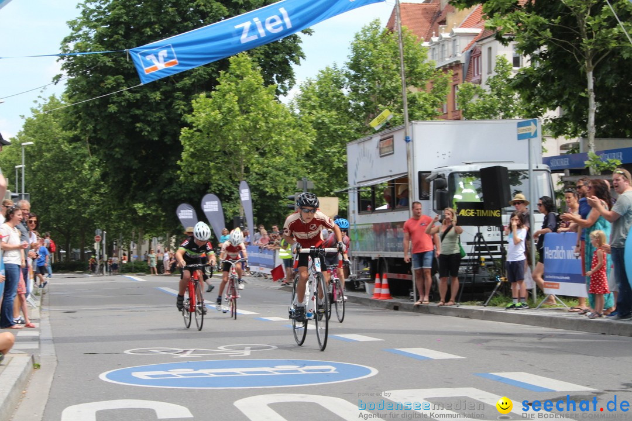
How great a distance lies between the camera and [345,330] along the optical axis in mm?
13633

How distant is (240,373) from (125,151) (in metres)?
35.0

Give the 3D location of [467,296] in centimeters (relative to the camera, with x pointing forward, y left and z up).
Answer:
(1962, -317, -180)

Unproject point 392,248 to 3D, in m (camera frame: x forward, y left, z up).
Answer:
(20.70, -1.68, -0.84)

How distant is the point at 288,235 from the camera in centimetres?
1118

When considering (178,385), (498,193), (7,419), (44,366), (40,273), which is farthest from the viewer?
(40,273)

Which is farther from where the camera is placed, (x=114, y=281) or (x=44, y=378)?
(x=114, y=281)

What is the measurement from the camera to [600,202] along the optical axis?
12484mm

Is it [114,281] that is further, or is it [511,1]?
[114,281]

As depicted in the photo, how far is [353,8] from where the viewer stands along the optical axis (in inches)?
658

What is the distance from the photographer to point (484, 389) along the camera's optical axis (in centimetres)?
761

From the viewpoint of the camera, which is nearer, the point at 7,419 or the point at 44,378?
the point at 7,419

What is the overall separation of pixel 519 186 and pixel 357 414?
1260cm

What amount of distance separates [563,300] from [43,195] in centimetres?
6738

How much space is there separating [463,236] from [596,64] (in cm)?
596

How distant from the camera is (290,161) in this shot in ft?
151

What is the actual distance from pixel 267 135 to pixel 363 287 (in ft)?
43.4

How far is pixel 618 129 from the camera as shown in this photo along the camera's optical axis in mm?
25781

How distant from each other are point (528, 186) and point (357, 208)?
6.33 meters

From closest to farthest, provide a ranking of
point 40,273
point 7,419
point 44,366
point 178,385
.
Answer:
point 7,419, point 178,385, point 44,366, point 40,273

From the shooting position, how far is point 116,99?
133 feet

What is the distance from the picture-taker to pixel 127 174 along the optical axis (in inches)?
1788

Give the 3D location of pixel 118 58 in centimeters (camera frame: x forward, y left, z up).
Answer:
(4072, 856, 658)
